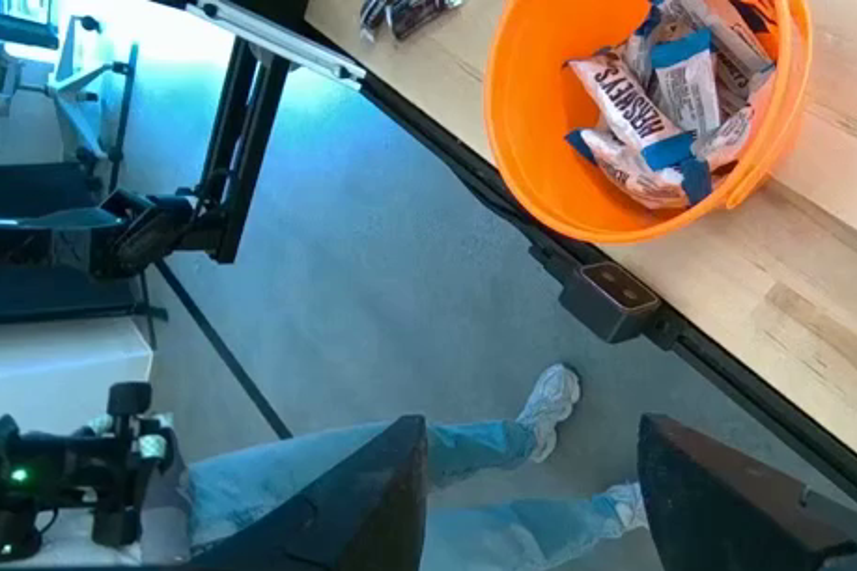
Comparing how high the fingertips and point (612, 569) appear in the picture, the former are higher.
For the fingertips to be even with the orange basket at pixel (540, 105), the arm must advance 265 millimeters.
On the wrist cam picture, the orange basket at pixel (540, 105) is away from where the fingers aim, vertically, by 58 millimeters up.
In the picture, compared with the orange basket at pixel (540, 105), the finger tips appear lower.
